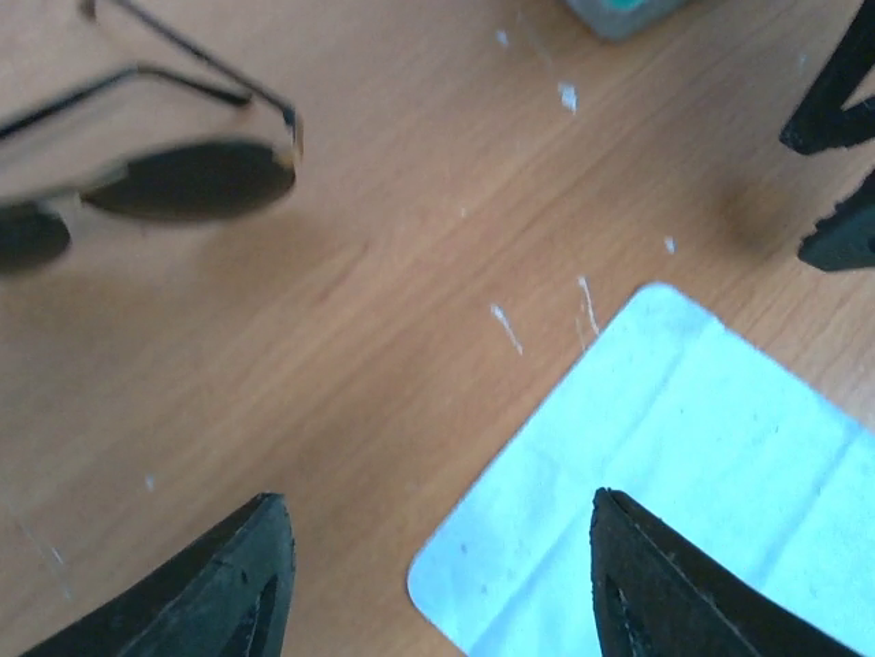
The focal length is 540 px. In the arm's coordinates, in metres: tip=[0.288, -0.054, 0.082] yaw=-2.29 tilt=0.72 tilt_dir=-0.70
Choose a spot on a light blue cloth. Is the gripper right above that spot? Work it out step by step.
Light blue cloth: at (673, 414)
Spot straight below the gripper: (446, 510)
Error right in the image ≈ 0.075 m
Error up in the image ≈ 0.030 m
Image right, in the arm's axes = (cos(yaw), sin(yaw)) = (cos(-2.29), sin(-2.29)) = (-0.659, -0.752)
Image up, in the arm's axes = (-sin(yaw), cos(yaw)) = (0.752, -0.659)
Move = error right × image right + error up × image up = 0.075 × (-0.659, -0.752) + 0.030 × (0.752, -0.659) = (-0.027, -0.076) m
Goal = tip + move = (0.288, -0.054) + (-0.027, -0.076) = (0.261, -0.130) m
Length of the move = √((-0.027)² + (-0.076)²) = 0.081 m
Lined up (within 0.02 m)? 0.081 ≥ 0.02, so no
